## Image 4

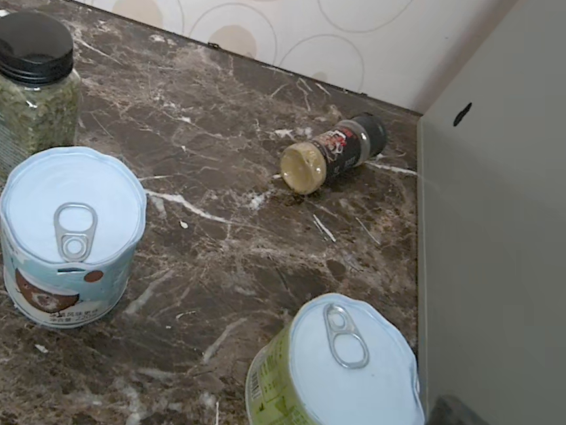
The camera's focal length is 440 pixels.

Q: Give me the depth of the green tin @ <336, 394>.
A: 22.7 centimeters from the camera.
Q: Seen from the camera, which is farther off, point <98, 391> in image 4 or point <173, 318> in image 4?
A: It would be point <173, 318> in image 4.
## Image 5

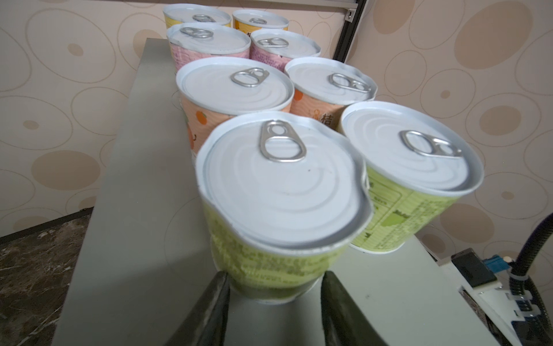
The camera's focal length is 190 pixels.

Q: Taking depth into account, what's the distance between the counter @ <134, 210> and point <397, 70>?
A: They're about 66.0 centimeters apart.
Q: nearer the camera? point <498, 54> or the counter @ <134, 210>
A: The counter @ <134, 210>, I think.
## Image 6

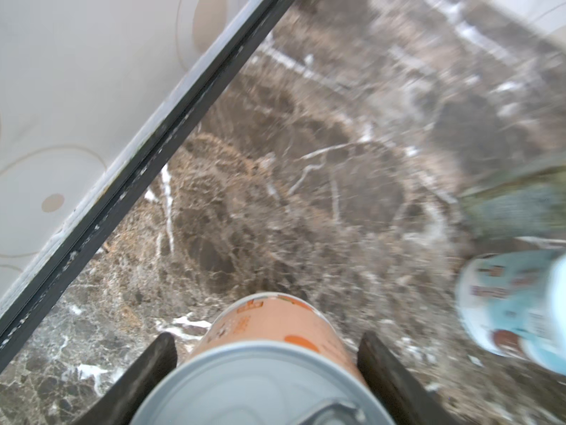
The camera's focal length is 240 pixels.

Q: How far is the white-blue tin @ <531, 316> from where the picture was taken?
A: The camera is 15.5 centimeters from the white-blue tin @ <531, 316>.
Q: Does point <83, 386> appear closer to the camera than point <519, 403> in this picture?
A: Yes.
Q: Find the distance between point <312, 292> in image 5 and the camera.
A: Depth: 10.9 centimeters.
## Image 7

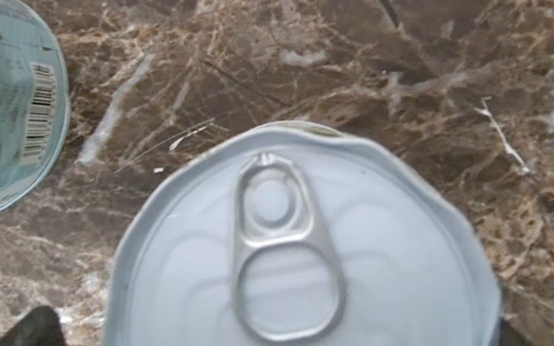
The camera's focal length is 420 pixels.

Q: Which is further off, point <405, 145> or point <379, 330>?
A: Farther: point <405, 145>
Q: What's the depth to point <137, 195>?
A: I'd say 14.4 centimeters.
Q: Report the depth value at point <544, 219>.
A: That's 14.4 centimeters.
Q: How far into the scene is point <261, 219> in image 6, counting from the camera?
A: Close to 19.6 centimeters.
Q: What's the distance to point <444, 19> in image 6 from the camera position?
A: Point <444, 19> in image 6 sits about 26.6 centimeters away.
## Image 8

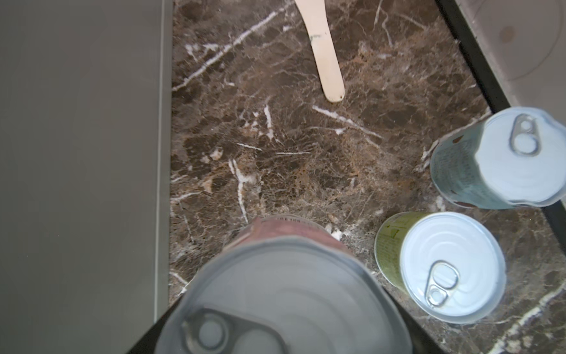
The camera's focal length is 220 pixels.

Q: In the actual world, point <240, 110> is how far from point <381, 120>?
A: My estimate is 16.4 centimeters.
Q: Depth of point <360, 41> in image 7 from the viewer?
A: 13.7 centimeters.
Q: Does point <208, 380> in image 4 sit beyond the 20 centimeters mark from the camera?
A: Yes.
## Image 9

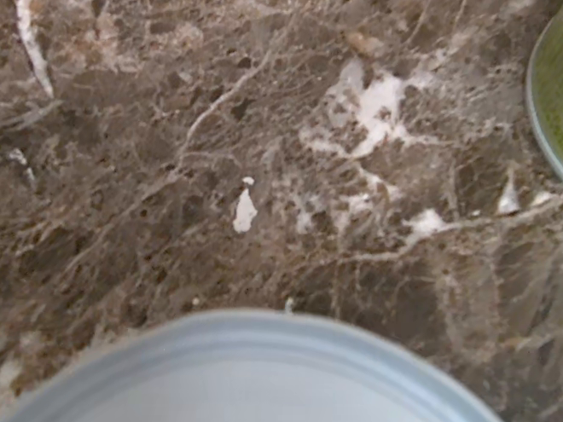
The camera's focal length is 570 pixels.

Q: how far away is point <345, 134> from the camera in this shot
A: That's 16.3 centimeters.
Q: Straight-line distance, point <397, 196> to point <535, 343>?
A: It's about 4.8 centimeters.
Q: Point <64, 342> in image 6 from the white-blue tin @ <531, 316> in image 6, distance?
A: My estimate is 30.7 centimeters.
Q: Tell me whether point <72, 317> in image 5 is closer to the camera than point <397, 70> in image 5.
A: Yes.
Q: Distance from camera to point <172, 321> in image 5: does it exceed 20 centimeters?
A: No.
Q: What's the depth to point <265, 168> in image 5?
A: I'd say 8.4 centimeters.
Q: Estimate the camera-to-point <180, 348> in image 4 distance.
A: It's about 26.4 centimeters away.
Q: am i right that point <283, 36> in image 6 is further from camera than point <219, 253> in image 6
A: Yes.
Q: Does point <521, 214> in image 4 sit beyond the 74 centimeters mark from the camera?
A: No.
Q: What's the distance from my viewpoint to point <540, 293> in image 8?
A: Depth: 20.8 centimeters.
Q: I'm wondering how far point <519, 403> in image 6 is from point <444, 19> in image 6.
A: That's roughly 33.4 centimeters.
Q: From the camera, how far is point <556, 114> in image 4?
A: It's roughly 31.2 centimeters from the lens.
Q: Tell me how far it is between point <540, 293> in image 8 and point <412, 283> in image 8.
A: Best guess: 16.1 centimeters.
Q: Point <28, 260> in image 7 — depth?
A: That's 14.8 centimeters.
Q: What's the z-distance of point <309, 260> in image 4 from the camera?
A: 34.8 centimeters from the camera.
